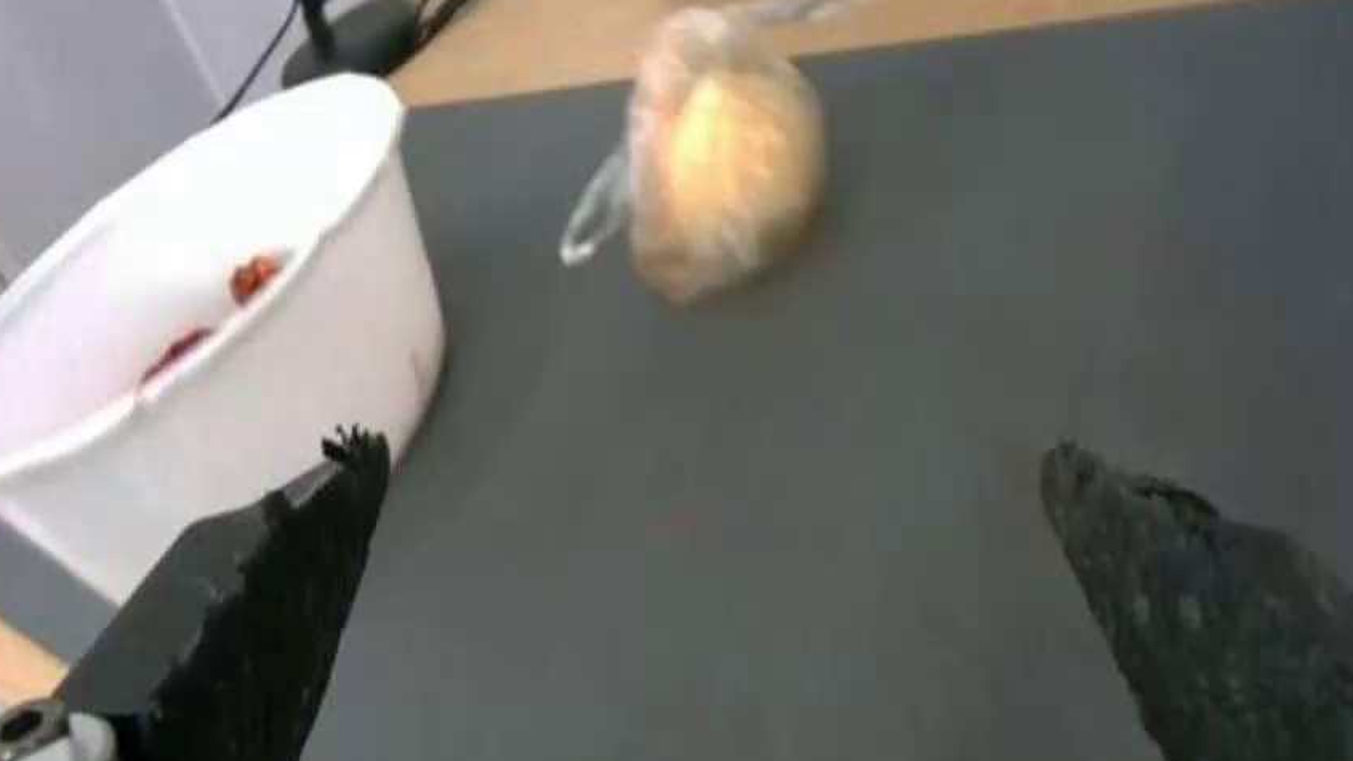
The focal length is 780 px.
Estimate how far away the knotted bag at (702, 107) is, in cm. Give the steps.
Real span ≈ 8.9 cm
Edges: (636, 78), (825, 161)
Apparent span = √((825 - 636)² + (161 - 78)²) = 206 px
Distance from the camera = focal length × real span / apparent span = 780 × 8.9 / 206 = 33.7 cm
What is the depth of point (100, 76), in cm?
100.5
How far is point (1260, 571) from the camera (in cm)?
8.5
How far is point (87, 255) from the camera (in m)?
0.413
